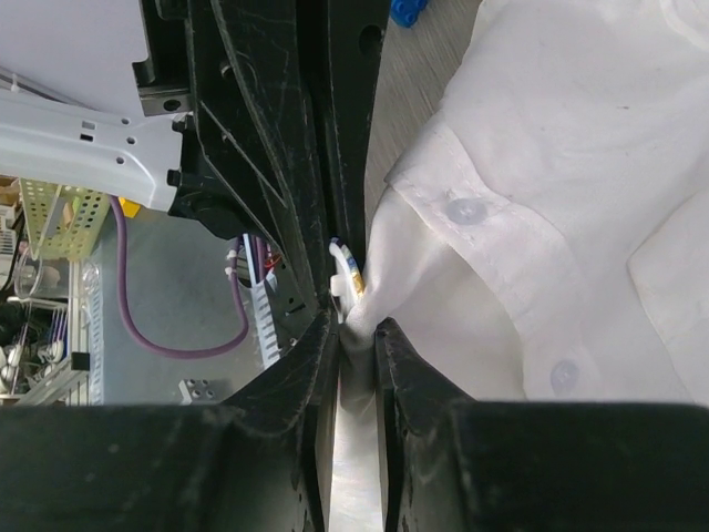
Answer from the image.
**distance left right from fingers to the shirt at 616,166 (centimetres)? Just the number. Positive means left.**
-13.1

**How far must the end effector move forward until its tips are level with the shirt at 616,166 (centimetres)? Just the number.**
11.5

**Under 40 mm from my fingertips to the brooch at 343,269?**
Yes

